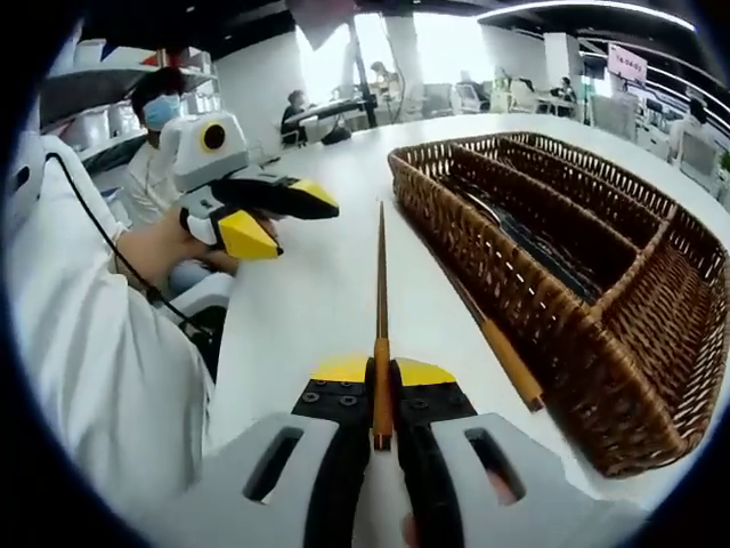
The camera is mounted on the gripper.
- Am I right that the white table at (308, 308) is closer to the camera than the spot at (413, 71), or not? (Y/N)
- Y
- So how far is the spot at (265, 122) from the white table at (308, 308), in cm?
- approximately 409.3 cm
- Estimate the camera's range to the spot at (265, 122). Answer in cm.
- approximately 315.0 cm
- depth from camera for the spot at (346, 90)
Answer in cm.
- approximately 76.4 cm
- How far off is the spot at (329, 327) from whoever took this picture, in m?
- approximately 0.150 m
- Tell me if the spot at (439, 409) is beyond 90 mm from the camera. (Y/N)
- N
